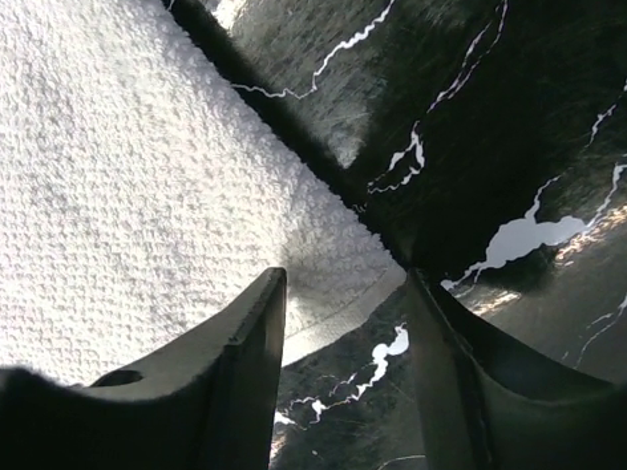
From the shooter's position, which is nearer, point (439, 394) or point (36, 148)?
point (439, 394)

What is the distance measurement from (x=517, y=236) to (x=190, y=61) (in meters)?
0.102

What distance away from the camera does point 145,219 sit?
0.173m

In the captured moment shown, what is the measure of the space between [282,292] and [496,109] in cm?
7.2

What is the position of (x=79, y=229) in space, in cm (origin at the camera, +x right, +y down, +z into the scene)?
(-8.0, -0.2, 18.4)

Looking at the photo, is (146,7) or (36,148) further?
(36,148)

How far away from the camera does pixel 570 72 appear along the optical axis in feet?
0.373

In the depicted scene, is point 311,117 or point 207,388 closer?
point 207,388

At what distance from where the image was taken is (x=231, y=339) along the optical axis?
95 mm

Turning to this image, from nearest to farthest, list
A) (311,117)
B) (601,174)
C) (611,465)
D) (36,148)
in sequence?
(611,465)
(601,174)
(311,117)
(36,148)

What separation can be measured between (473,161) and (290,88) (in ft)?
0.172

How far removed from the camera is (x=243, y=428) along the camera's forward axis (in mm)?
94

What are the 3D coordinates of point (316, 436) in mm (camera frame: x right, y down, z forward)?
(2, 75, 197)

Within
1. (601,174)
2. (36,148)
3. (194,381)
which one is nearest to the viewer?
(194,381)

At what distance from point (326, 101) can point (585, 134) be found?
65 mm

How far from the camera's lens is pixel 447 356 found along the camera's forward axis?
3.49 inches

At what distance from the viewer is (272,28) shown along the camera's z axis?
13.4 centimetres

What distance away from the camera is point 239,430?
0.300ft

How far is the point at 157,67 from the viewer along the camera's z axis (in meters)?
0.148

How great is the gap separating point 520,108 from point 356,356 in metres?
0.095

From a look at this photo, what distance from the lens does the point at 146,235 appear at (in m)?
0.176

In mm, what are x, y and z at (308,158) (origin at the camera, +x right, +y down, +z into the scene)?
(-1, -22, 147)
